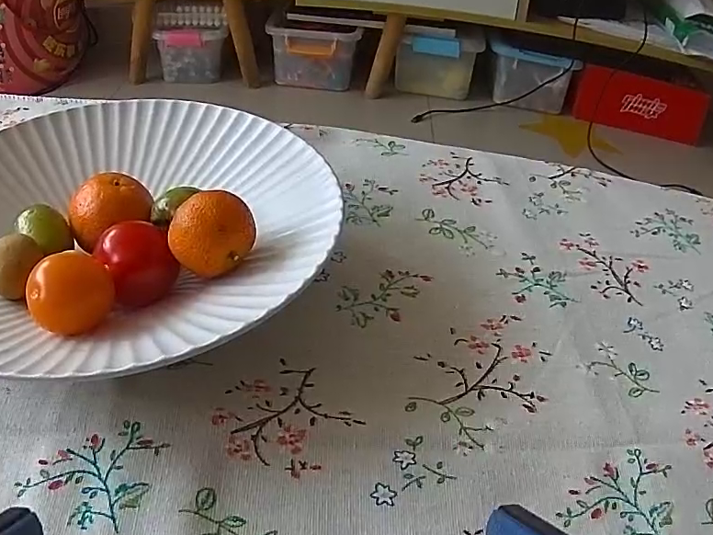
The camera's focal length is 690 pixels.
Question: Is the orange at (210, 236) too wide to fit between the fingers when they open to 0.025 m?
Answer: Yes

Question: in the frame, does the orange at (210, 236) sit left or right of the green fruit at (37, 220)?
Answer: right

Question: So if the red tomato at (133, 254) were to go to where the orange at (210, 236) is, what's that move in the camera's left/right, up/down and forward/back? In metres, please.
Answer: 0.033 right; 0.006 up; 0.007 back

